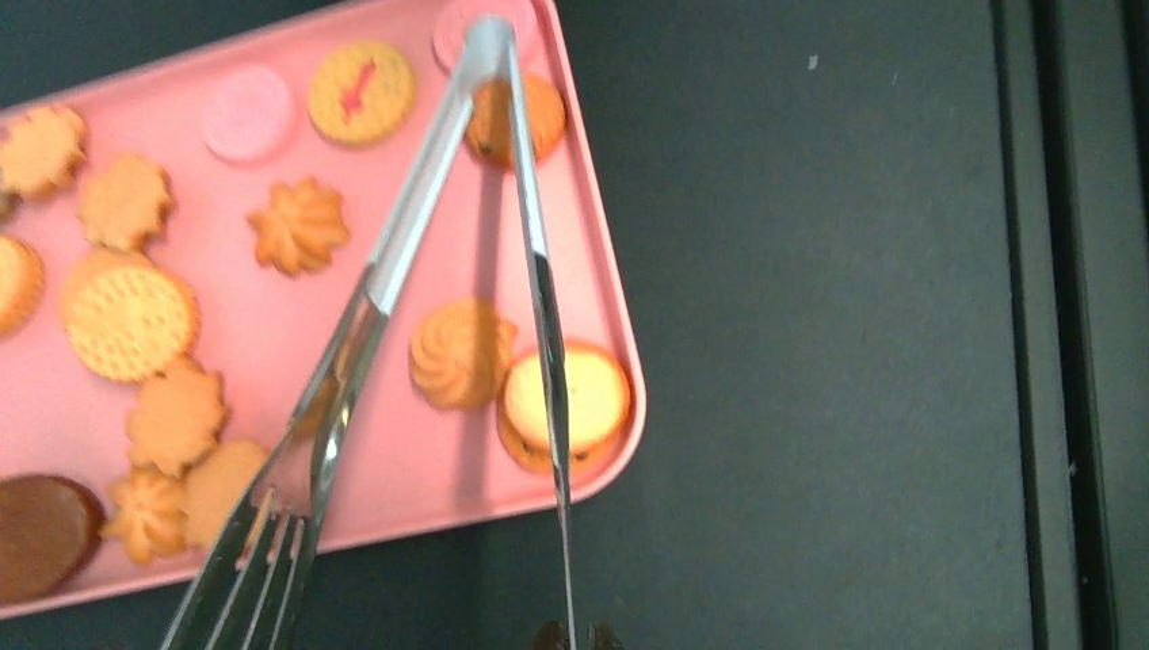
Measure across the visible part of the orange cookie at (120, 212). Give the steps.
Actual size ≈ 4.0 cm
Edge pixels: (106, 245), (144, 159)
Apparent size = √((144 - 106)² + (245 - 159)²) = 94 px
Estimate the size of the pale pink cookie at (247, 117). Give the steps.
Actual size ≈ 4.4 cm
Edge pixels: (226, 160), (271, 71)
Apparent size = √((271 - 226)² + (160 - 71)²) = 100 px
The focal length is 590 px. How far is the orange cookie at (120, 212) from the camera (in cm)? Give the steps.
Distance = focal length × actual size / apparent size = 590 × 4.0 / 94 = 25.1 cm
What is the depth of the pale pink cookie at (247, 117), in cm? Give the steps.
Distance = focal length × actual size / apparent size = 590 × 4.4 / 100 = 26.0 cm
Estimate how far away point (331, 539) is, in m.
0.21
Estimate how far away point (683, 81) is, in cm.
23.1
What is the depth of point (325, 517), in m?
0.22
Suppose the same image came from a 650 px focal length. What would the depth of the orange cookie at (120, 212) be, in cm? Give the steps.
Distance = focal length × actual size / apparent size = 650 × 4.0 / 94 = 27.7 cm
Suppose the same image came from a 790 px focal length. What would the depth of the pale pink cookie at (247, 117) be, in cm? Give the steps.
Distance = focal length × actual size / apparent size = 790 × 4.4 / 100 = 34.8 cm
